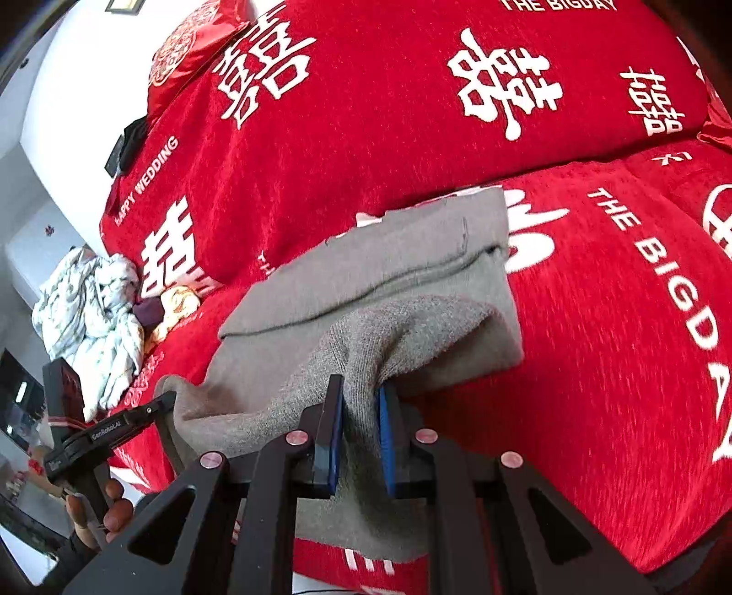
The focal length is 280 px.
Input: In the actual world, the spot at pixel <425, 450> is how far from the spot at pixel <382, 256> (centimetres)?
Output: 25.5 cm
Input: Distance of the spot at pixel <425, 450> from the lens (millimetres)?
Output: 72 mm
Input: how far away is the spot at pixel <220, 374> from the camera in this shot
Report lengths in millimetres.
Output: 353 mm
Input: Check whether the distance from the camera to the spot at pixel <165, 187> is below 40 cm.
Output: no
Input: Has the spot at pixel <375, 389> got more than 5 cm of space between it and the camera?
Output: yes
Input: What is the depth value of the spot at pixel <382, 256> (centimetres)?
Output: 30.6 cm
